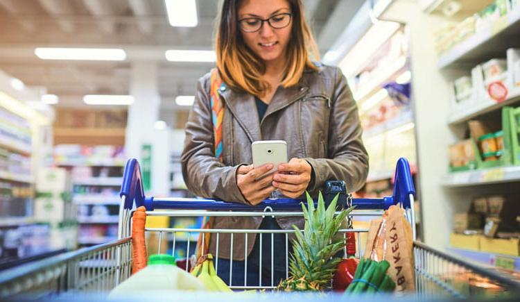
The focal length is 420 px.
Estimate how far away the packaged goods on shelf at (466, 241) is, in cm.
243.9
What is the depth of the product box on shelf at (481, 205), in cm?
247.9
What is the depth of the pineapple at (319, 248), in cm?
85.6
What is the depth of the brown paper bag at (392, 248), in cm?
87.1
